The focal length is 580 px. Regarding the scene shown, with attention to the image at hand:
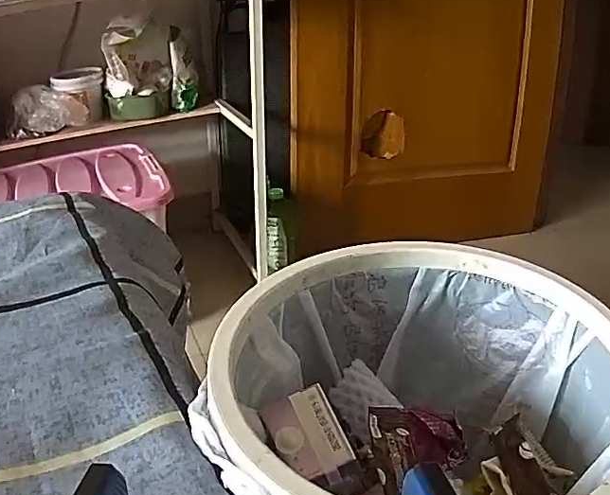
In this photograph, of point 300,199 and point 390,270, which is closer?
point 390,270

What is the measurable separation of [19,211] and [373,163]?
1.035 metres

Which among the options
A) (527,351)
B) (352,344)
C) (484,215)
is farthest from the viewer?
(484,215)

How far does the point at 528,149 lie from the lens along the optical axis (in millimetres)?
1562

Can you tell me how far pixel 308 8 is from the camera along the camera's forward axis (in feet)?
3.935

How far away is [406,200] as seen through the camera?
1.492 metres

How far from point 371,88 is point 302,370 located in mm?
1066

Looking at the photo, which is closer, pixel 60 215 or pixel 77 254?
pixel 77 254

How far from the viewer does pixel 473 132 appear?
1.483 m

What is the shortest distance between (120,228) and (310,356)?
0.891 feet

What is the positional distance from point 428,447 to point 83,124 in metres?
1.175

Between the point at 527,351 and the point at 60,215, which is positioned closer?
the point at 527,351

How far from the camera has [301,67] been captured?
4.130 feet

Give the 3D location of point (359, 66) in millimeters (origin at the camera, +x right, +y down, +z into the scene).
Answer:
(128, -419, 1299)

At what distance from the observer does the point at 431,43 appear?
4.364ft

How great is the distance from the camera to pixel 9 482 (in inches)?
9.12

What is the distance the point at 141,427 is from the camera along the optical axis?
0.876 ft

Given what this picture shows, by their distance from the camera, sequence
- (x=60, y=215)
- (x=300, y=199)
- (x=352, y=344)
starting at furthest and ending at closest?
(x=300, y=199), (x=60, y=215), (x=352, y=344)

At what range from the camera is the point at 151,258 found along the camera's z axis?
0.586 m

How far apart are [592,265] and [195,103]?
118.9 cm

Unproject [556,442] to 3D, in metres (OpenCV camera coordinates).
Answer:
(0.173, 0.127, 0.353)

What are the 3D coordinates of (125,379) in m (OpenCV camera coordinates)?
(-0.097, 0.070, 0.298)

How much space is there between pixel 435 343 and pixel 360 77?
3.324ft
